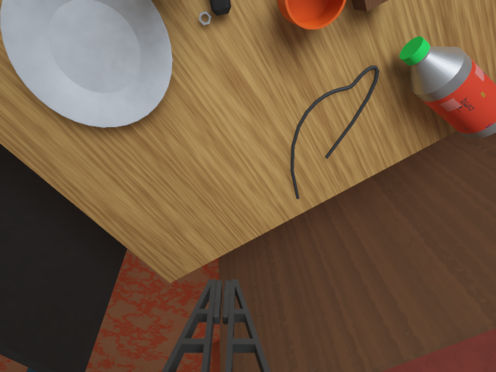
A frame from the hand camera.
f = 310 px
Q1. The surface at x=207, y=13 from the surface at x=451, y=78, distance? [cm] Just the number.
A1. 29.2

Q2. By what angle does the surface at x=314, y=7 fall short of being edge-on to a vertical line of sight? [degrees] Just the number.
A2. 90

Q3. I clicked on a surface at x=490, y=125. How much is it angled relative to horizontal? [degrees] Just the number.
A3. 15

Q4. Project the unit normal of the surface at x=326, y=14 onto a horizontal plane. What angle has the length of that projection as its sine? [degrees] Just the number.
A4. 89

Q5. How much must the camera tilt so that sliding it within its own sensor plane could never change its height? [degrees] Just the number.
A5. 33

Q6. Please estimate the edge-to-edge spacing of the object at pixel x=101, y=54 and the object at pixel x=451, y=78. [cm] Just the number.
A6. 27.5

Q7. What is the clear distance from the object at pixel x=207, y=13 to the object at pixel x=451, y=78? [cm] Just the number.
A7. 23.2

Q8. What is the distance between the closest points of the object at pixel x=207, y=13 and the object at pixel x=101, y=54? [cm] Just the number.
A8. 3.9

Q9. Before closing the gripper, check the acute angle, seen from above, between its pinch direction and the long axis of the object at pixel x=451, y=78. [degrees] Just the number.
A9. 34

